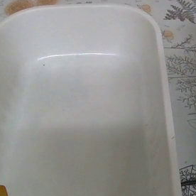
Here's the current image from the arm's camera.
Query: the spot at pixel 30,43 or the spot at pixel 69,158 nearer to camera
(A) the spot at pixel 69,158
(B) the spot at pixel 30,43
Result: A
Query: Guess how far the white tray seen at 167,110 is from the lens.
(A) 97 millimeters
(B) 198 millimeters
Result: B
Query: Say the depth of the spot at pixel 36,162.
(A) 254 millimeters
(B) 420 millimeters
Result: A
Query: Any idea how far the white tray seen at 167,110 is from the spot at pixel 49,105?
(A) 292 millimeters
(B) 628 millimeters
(C) 136 millimeters
(D) 63 millimeters
Result: C
Query: How far is the spot at pixel 122,28 from where the picture was taken?
(A) 285 millimeters
(B) 154 millimeters
Result: A
Query: How much distance separates the camera from the spot at pixel 49,105?
(A) 289 millimeters
(B) 503 millimeters
(C) 1523 millimeters
(D) 876 millimeters
Result: A
Query: Along the viewing direction, how far away is the spot at pixel 99,168?
(A) 68 millimeters
(B) 245 millimeters
(C) 129 millimeters
(D) 463 millimeters
Result: B
Query: How far does the spot at pixel 13,119 lie from the point of view of this shot?
(A) 608 millimeters
(B) 126 millimeters
(C) 277 millimeters
(D) 1336 millimeters
Result: C
